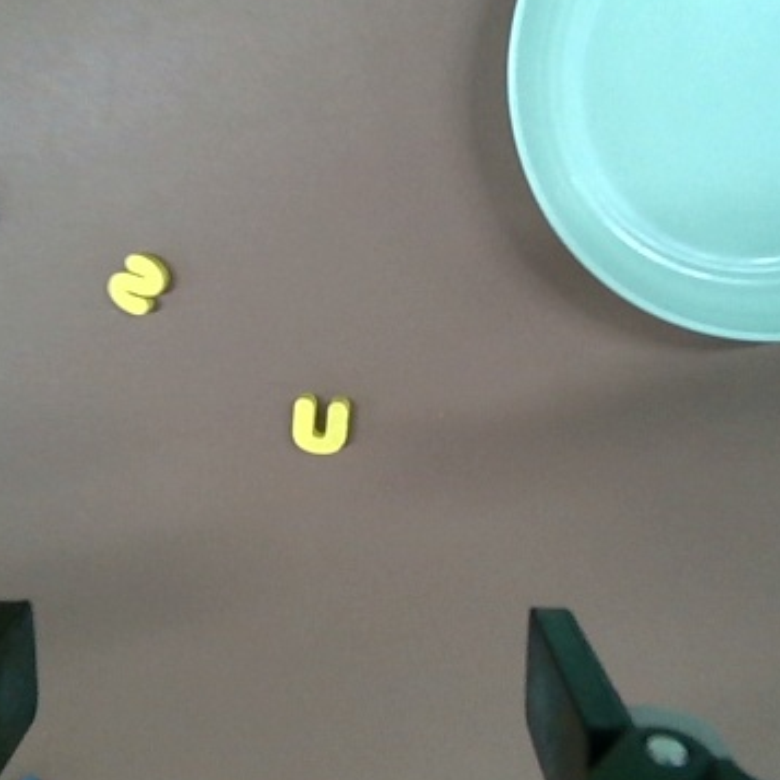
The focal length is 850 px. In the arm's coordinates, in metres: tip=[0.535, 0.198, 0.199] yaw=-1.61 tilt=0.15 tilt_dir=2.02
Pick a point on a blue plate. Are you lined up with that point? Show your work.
Blue plate: pixel (772, 51)
Going straight down, the gripper lands at: (376, 371)
Gap right in the picture ~ 0.148 m
Gap up in the picture ~ 0.127 m
Picture right, in the arm's axes = (cos(yaw), sin(yaw)) = (cos(-1.61), sin(-1.61)) = (-0.039, -0.999)
Picture up, in the arm's axes = (-sin(yaw), cos(yaw)) = (0.999, -0.039)
Move = gap right * picture right + gap up * picture up = 0.148 * (-0.039, -0.999) + 0.127 * (0.999, -0.039) = (0.121, -0.153) m
Target = tip + move = (0.535, 0.198) + (0.121, -0.153) = (0.656, 0.045) m
Distance to move = sqrt(0.121**2 + (-0.153)**2) = 0.195 m
Lined up (within 0.02 m)? 0.195 >= 0.02, so no
